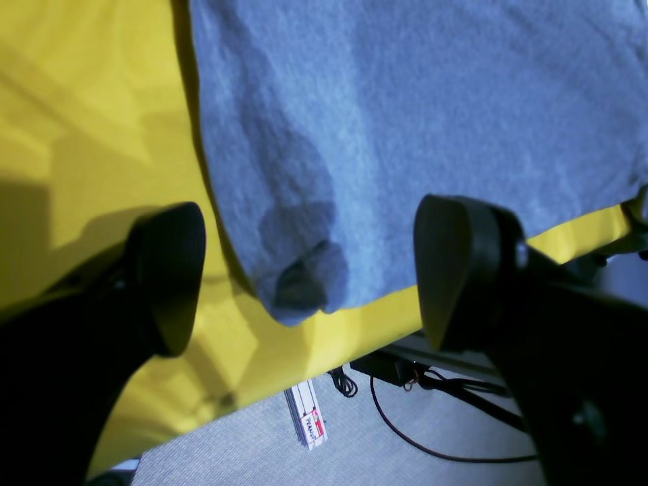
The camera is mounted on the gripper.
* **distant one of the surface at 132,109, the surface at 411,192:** The surface at 411,192.
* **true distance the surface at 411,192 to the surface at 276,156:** 3.6 in.
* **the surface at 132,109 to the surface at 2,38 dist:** 1.6 in.
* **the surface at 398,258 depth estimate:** 7.9 in.
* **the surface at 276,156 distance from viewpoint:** 6.2 in.
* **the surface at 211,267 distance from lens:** 5.8 in.
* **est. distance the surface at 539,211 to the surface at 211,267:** 10.3 in.
